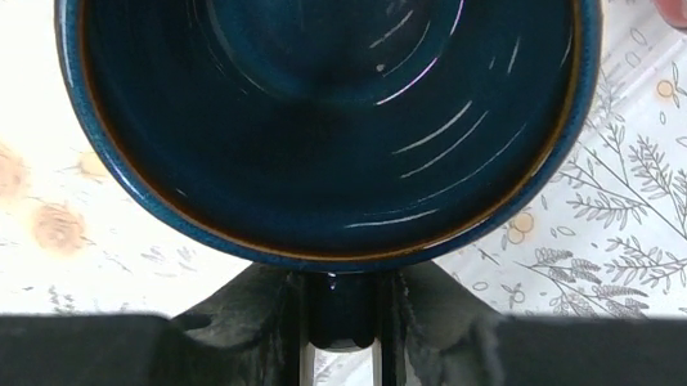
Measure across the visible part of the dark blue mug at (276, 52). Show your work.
Real span ≈ 8.6 cm
Edges: (59, 52), (598, 52)
Apparent span = 598 - 59 = 539 px
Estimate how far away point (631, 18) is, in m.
0.272
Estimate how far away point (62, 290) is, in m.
0.260
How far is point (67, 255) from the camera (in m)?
0.260
